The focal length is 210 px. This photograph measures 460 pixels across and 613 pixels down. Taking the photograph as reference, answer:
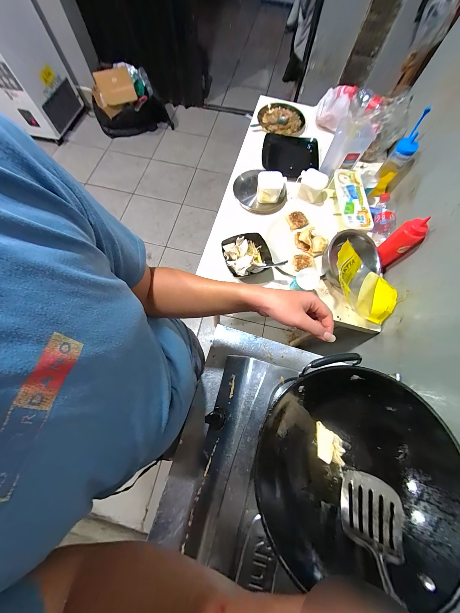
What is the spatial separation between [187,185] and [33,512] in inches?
80.53

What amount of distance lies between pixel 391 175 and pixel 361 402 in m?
0.83

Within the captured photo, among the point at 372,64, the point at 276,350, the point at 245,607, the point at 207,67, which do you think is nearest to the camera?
the point at 245,607

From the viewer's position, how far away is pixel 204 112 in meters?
2.06

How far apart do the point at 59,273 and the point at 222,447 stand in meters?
0.41

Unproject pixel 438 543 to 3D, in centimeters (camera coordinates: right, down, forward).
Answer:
(29.6, 33.8, 30.5)

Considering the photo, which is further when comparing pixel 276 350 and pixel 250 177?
pixel 250 177

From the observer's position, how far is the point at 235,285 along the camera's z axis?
36.0 centimetres

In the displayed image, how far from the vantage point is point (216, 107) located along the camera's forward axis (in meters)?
2.10

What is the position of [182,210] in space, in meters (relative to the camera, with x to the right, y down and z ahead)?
(-0.367, -0.751, 1.672)

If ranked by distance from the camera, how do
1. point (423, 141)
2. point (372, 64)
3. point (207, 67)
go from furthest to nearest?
point (207, 67) → point (372, 64) → point (423, 141)

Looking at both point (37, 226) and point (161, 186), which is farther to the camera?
point (161, 186)

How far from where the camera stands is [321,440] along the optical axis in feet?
1.28

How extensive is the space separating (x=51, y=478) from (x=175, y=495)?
45.0 cm

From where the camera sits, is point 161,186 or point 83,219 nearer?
point 83,219

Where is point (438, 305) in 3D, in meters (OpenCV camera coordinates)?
(0.489, -0.002, 0.502)

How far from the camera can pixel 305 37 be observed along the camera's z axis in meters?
1.45

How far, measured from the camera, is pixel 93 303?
20.0 cm

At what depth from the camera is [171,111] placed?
196.0cm

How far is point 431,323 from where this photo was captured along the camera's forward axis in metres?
0.51

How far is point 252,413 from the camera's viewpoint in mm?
432

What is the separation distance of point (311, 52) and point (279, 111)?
1.04 m

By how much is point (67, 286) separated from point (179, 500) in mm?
549
